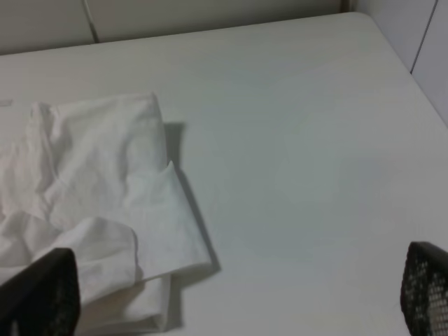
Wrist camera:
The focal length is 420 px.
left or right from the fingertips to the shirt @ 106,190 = Left
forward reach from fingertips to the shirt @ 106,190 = 315 millimeters
